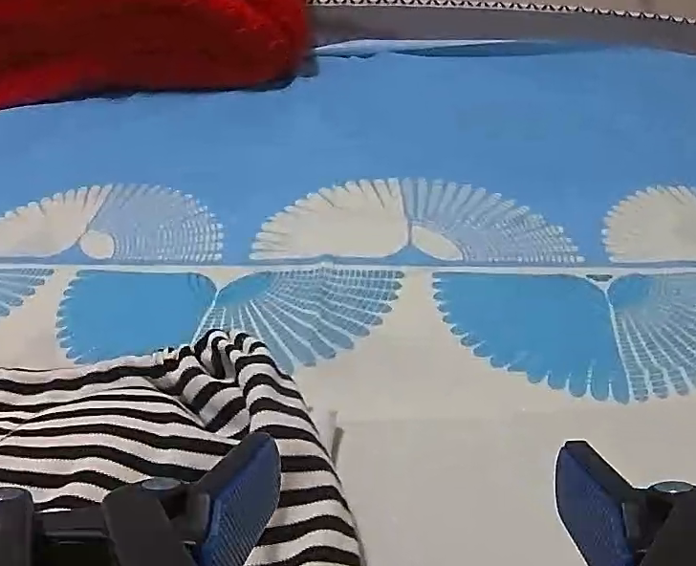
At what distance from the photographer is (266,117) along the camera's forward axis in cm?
87.2

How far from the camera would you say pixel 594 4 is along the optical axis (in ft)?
4.376

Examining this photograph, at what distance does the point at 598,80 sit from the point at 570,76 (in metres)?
0.042

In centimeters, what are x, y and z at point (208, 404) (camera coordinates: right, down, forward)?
(-7.5, 6.5, 37.8)

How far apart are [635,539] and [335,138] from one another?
0.750 metres

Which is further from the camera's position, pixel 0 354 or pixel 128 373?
pixel 0 354

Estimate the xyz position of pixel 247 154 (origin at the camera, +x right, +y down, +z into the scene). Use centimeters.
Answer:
(-11.3, -14.2, 78.4)

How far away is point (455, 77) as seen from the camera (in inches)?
38.57

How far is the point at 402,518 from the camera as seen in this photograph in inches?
14.45

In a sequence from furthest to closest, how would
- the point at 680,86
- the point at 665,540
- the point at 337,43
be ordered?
the point at 337,43, the point at 680,86, the point at 665,540

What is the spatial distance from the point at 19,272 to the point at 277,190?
0.263 meters

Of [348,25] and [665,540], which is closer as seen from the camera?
[665,540]

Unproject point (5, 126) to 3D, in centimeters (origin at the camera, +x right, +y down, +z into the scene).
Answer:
(-48.9, -21.8, 91.6)

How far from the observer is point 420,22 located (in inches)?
48.59

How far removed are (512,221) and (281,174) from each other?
9.65 inches

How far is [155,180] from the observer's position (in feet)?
2.429

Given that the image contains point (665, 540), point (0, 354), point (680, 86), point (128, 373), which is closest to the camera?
point (665, 540)

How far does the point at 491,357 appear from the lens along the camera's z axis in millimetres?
478

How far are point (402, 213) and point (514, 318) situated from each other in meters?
0.183

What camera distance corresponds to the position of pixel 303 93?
0.941 metres

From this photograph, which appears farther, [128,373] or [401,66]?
[401,66]

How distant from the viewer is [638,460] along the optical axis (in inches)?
15.29

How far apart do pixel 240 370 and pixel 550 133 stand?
0.572 meters
